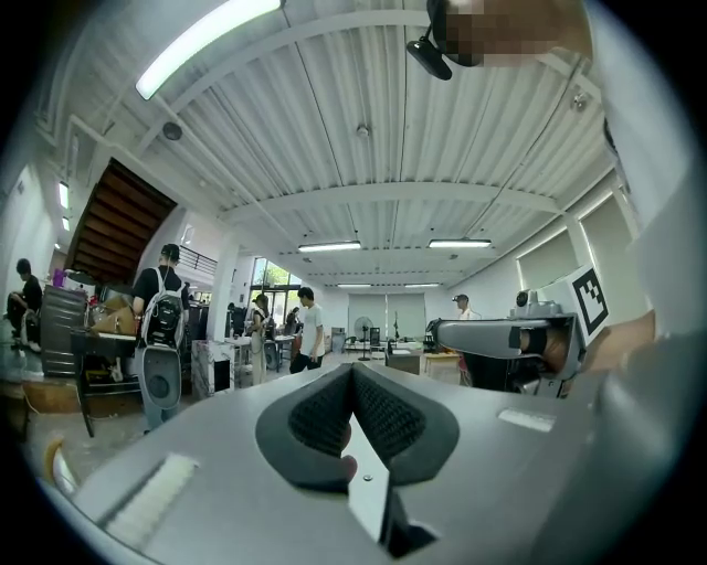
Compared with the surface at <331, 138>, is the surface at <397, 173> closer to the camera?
No.
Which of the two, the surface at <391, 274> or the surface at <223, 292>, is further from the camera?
surface at <391, 274>
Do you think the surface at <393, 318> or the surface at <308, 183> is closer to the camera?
surface at <308, 183>
